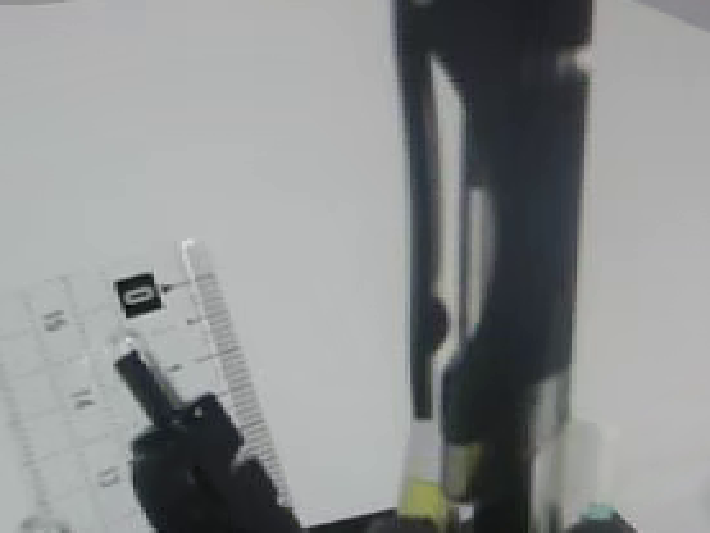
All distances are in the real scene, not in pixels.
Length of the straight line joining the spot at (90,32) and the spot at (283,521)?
61.2 cm

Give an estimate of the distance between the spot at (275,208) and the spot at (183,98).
14.0 cm

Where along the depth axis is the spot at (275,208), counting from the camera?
51.8 cm

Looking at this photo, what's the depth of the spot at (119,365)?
15.5 cm

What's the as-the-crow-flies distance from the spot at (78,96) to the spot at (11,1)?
20.1 cm

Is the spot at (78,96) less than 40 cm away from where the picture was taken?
no

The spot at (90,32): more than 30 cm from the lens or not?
yes

